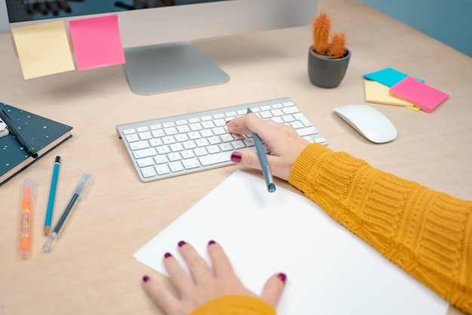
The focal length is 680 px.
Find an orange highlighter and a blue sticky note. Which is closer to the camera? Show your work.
Orange highlighter: pixel (26, 217), depth ≈ 79.4 cm
Blue sticky note: pixel (387, 76), depth ≈ 113.0 cm
Compare the depths: 79.4 < 113.0
Closer: orange highlighter
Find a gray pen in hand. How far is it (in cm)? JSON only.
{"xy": [263, 161], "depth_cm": 87.4}
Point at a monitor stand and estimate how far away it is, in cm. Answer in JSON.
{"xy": [170, 68], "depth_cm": 111.4}
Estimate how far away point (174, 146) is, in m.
0.912
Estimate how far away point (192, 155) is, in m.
0.904
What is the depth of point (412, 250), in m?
0.785
